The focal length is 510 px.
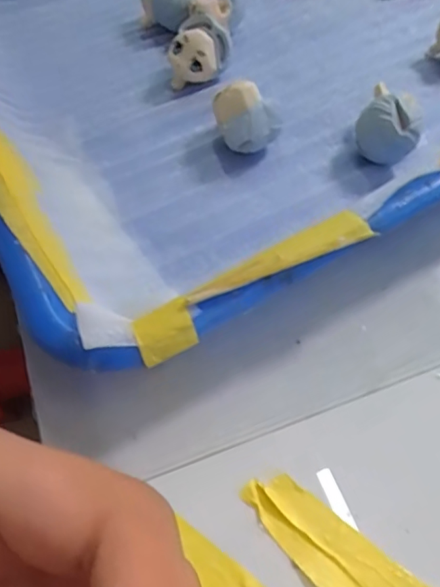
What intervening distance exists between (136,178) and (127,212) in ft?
0.06

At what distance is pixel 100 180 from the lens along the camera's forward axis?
0.655 ft

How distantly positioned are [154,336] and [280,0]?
0.20 m

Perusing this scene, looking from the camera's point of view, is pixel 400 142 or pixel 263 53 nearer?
pixel 400 142

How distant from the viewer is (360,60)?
0.23m

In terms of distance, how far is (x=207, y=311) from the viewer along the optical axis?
138 mm

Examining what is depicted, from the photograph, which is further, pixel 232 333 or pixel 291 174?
pixel 291 174

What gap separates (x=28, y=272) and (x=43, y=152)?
0.08 metres

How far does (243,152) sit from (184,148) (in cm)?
2.5

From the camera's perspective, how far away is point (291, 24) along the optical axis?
242mm

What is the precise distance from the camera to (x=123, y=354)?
0.13 meters

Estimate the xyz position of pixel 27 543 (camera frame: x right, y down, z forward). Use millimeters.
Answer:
(-32, 42, 85)

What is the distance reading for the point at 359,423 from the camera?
0.15 m

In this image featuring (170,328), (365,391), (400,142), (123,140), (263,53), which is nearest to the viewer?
(170,328)

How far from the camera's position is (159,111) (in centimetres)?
21.4

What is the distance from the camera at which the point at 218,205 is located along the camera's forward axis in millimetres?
191

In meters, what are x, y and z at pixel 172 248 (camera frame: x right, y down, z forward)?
(-0.017, -0.016, 0.183)

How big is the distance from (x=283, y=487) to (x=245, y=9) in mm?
209

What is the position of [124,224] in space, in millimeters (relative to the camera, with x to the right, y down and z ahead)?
(-35, -25, 186)

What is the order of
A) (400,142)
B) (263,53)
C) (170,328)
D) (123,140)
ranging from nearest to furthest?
(170,328)
(400,142)
(123,140)
(263,53)

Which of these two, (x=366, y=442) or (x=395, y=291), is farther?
(x=395, y=291)

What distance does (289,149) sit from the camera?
0.666ft

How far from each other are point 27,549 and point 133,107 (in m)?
0.18
